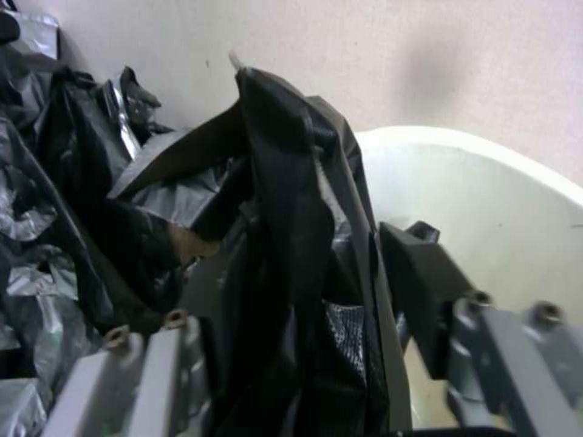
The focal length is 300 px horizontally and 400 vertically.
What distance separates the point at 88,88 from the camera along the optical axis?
390 millimetres

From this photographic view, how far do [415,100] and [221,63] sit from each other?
0.280 meters

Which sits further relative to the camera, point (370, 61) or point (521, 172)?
point (370, 61)

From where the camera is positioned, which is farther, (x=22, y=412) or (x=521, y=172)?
(x=22, y=412)

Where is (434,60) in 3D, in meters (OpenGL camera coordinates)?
(0.172, 0.144, -0.350)

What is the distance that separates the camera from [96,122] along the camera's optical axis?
1.248ft

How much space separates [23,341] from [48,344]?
21mm

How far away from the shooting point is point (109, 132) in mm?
385

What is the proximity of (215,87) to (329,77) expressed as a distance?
0.615ft

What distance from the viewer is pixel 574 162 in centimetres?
36.8

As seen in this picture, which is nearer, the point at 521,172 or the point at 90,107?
the point at 521,172

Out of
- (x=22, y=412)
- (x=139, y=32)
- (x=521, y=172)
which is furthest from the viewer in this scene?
(x=139, y=32)

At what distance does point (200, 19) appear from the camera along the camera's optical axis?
0.409m

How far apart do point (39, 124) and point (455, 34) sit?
49.1 centimetres

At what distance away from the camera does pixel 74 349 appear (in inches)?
12.44

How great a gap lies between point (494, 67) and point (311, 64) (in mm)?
219

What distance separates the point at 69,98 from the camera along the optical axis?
37.5 cm

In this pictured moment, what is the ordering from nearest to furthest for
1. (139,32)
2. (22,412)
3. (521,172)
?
(521,172)
(22,412)
(139,32)

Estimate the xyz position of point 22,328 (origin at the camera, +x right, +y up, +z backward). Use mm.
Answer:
(-272, -82, -298)

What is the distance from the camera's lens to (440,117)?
0.388 meters

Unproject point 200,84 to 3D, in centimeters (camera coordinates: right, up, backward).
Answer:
(-14.7, 16.6, -47.8)

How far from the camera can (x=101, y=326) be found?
0.317m

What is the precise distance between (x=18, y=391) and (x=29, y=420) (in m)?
0.027
